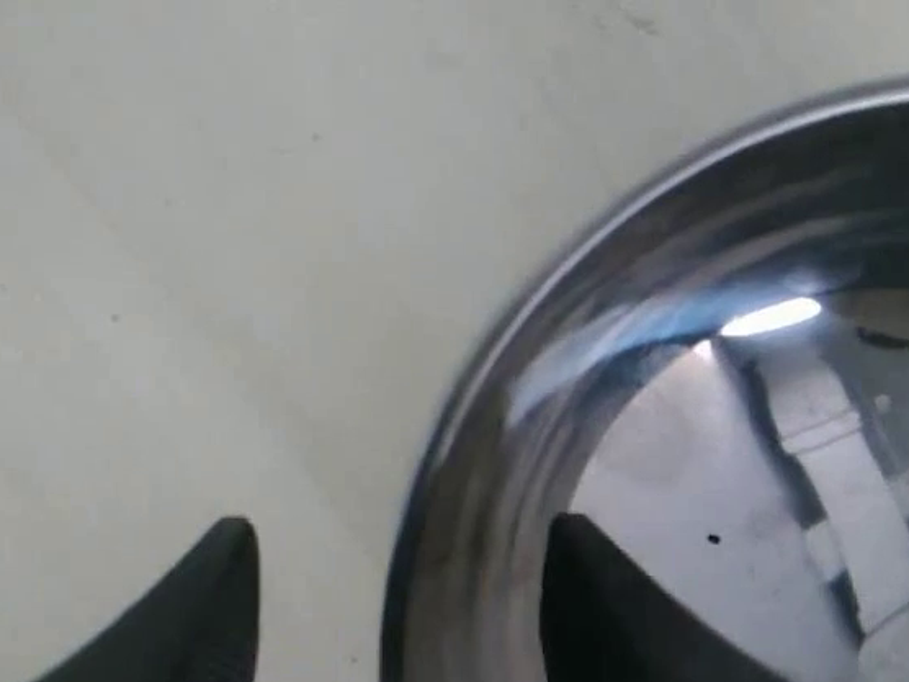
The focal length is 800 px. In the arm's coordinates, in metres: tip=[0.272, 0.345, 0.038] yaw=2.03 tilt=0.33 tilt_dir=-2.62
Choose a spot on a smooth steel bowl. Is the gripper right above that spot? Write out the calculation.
Smooth steel bowl: pixel (672, 491)
Going straight down, the gripper lands at: (405, 519)
Offset right in the picture ≈ 0.050 m
Offset up in the picture ≈ 0.006 m
Picture right, in the arm's axes = (cos(yaw), sin(yaw)) = (cos(2.03), sin(2.03)) = (-0.443, 0.896)
Picture up, in the arm's axes = (-sin(yaw), cos(yaw)) = (-0.896, -0.443)
Move = offset right × picture right + offset up × picture up = 0.050 × (-0.443, 0.896) + 0.006 × (-0.896, -0.443) = (-0.028, 0.042) m
Goal = tip + move = (0.272, 0.345) + (-0.028, 0.042) = (0.244, 0.387) m
Distance to move = √((-0.028)² + 0.042²) = 0.050 m
Lined up (within 0.02 m)? 0.050 ≥ 0.02, so no
